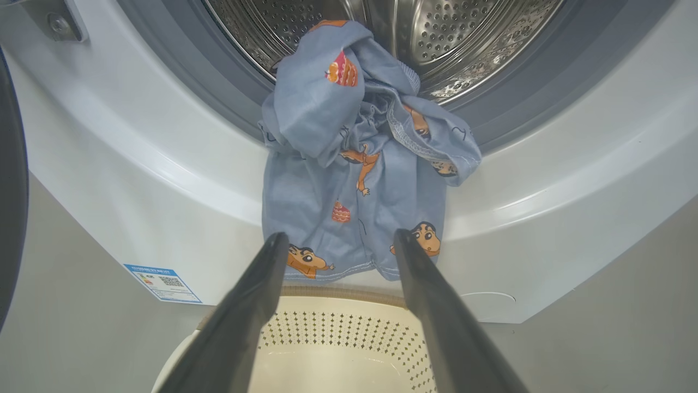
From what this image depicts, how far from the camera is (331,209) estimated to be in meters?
0.224

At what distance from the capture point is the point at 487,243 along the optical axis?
0.253 meters

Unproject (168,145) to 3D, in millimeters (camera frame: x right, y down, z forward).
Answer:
(-150, -37, 222)

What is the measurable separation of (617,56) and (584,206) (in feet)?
0.386

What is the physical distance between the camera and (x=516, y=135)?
0.655 feet

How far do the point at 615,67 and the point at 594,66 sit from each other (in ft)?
0.037

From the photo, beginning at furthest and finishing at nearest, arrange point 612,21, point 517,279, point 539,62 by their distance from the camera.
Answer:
point 517,279 → point 539,62 → point 612,21

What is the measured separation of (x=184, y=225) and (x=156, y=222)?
0.029 meters

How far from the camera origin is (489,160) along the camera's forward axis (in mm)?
208

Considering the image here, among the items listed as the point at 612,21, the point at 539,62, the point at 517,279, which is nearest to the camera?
the point at 612,21

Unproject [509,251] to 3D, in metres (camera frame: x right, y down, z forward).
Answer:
(0.158, 0.060, 0.254)

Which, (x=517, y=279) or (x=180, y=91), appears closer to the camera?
(x=180, y=91)

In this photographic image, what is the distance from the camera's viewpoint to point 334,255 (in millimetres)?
238

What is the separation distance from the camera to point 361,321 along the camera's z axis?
1.062 ft

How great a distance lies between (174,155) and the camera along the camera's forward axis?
228 mm

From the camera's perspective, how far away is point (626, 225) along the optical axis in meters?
0.210

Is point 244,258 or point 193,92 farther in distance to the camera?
point 244,258

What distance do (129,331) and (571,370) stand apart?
0.691 m

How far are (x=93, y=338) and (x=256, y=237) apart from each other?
1.066 feet

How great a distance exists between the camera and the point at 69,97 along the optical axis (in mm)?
189

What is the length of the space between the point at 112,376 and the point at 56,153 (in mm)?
332

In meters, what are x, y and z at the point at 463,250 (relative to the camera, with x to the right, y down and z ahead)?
(0.116, 0.061, 0.262)
